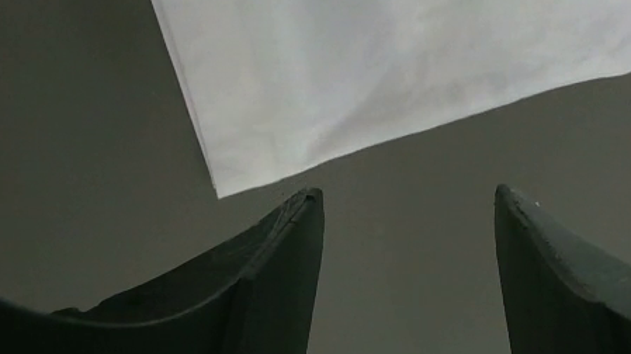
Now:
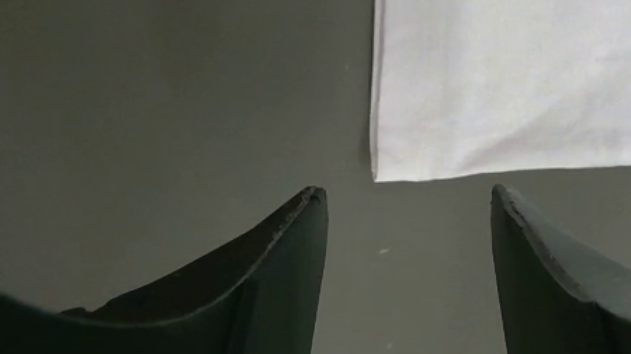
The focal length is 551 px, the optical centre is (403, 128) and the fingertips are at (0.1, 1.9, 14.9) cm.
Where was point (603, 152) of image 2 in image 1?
[450, 107]
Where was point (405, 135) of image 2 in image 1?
[237, 145]
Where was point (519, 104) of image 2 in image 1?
[349, 83]
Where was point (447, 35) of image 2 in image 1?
[249, 35]
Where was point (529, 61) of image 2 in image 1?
[345, 38]
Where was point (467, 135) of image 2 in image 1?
[303, 127]
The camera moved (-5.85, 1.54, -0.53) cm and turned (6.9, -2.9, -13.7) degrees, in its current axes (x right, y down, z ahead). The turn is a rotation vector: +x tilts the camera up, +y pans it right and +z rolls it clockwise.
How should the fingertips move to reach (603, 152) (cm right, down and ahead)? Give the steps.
In image 1: (450, 107)
Lens distortion: small
Without the rotation = (450, 107) rotated by (-6.9, 2.9, 13.7) degrees = (474, 188)
Shift in x = 474 - 603 = -129 px
Pixels from centre = 474 - 403 = 71 px
Depth = (focal length · move right - pixels from centre · move ahead) / shift = (551 · (-5.85) - 71 · (-0.53)) / (-129) = (-3223.35 - (-37.63)) / (-129) = -3185.72 / (-129) = 24.7 cm
Right of the camera = (x - centre x) · depth / focal length = (603 - 403) · 24.7 / 551 = 9.0 cm
Down from the camera = (y - centre y) · depth / focal length = (152 - 128) · 24.7 / 551 = 1.1 cm
From the fingertips = (right, down, depth) - fingertips = (9.0, 1.1, 24.7) - (0.1, 1.9, 14.9) = (8.9, -0.8, 9.8) cm
Between the fingers? no
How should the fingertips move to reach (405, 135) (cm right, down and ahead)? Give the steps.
In image 1: (237, 145)
Lens distortion: small
Without the rotation = (237, 145) rotated by (-6.9, 2.9, 13.7) degrees = (259, 174)
Shift in x = 259 - 405 = -146 px
Pixels from centre = 259 - 403 = -144 px
Depth = (focal length · move right - pixels from centre · move ahead) / shift = (551 · (-5.85) - (-144) · (-0.53)) / (-146) = (-3223.35 - 76.32) / (-146) = -3299.67 / (-146) = 22.6 cm
Right of the camera = (x - centre x) · depth / focal length = (405 - 403) · 22.6 / 551 = 0.1 cm
Down from the camera = (y - centre y) · depth / focal length = (135 - 128) · 22.6 / 551 = 0.3 cm
From the fingertips = (right, down, depth) - fingertips = (0.1, 0.3, 22.6) - (0.1, 1.9, 14.9) = (0.0, -1.6, 7.7) cm
Between the fingers? no
